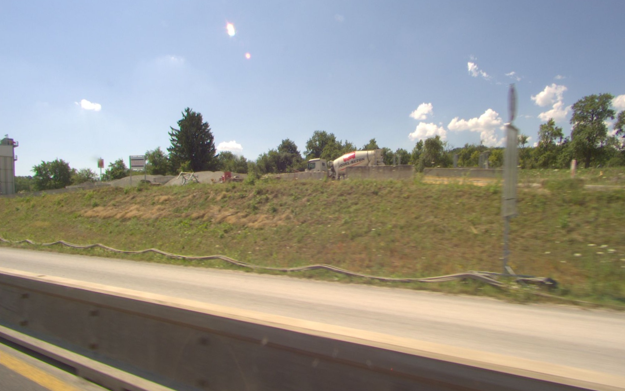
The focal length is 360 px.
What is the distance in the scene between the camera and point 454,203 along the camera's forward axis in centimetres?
1438

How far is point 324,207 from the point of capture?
55.8ft

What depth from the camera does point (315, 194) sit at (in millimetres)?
18550

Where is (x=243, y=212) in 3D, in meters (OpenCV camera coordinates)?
(-3.61, 0.85, 18.99)

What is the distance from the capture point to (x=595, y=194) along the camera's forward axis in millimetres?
12301

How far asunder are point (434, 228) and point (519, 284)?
5259 mm

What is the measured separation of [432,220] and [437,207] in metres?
1.01

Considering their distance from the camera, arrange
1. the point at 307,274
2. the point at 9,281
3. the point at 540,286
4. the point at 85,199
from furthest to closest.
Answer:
the point at 85,199 → the point at 307,274 → the point at 540,286 → the point at 9,281

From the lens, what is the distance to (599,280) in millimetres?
8271

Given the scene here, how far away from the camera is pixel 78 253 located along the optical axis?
15.3 meters

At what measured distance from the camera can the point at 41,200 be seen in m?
33.0

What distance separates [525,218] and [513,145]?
5144mm

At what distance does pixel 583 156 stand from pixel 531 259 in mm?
72697

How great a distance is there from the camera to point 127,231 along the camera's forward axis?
20694mm

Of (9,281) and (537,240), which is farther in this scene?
(537,240)

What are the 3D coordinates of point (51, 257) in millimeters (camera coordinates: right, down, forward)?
(-9478, 2166, 13146)

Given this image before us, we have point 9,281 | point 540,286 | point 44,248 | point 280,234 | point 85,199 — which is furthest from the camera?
point 85,199

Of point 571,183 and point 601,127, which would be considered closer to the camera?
point 571,183

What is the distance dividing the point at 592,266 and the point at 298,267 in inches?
299

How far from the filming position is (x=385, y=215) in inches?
592

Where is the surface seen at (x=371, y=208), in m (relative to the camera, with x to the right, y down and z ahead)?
(2.62, 0.57, 15.89)

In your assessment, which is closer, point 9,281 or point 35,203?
point 9,281

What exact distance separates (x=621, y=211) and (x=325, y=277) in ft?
32.5
